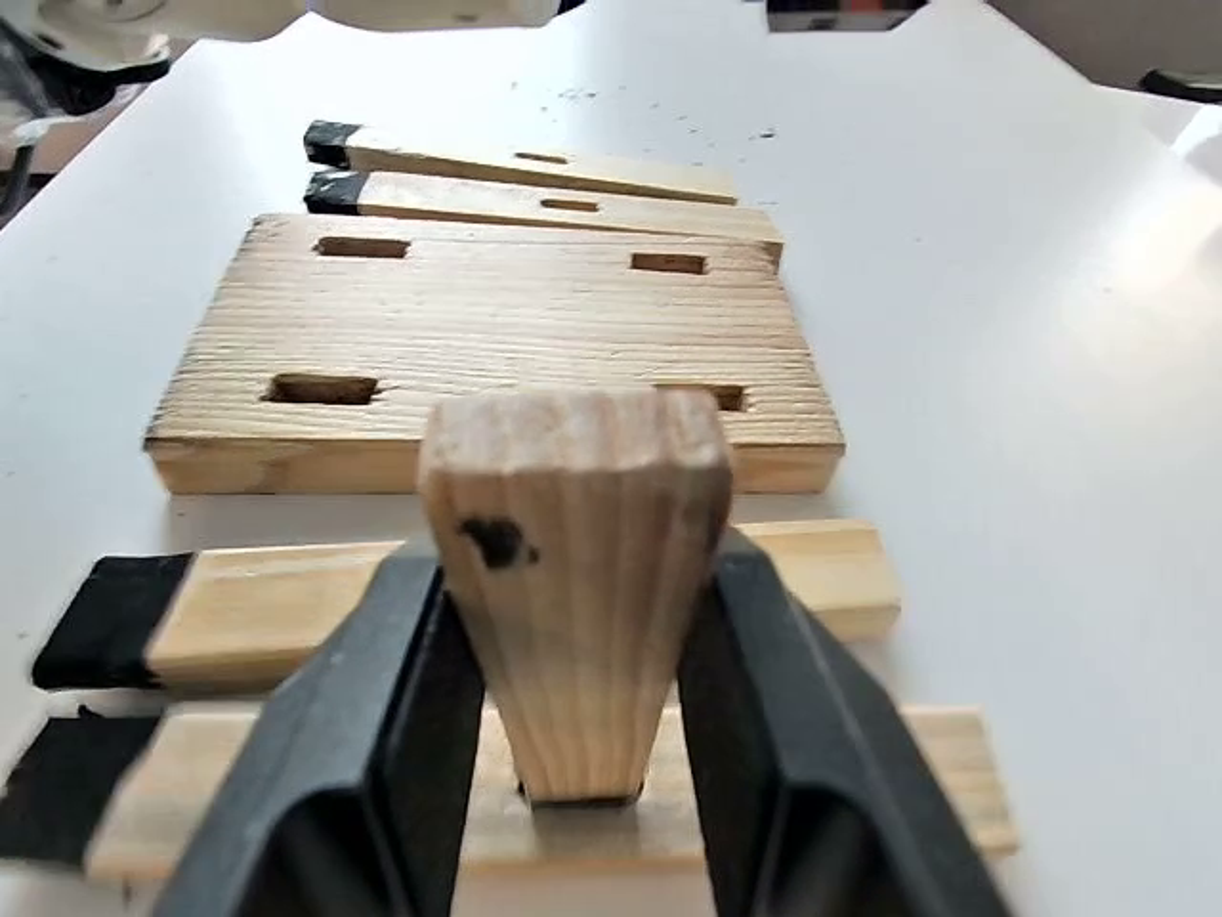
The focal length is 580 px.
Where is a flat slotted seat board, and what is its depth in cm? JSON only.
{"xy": [497, 342], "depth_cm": 19.7}
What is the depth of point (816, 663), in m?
0.062
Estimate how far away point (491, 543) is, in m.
0.062
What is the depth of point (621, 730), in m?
0.091
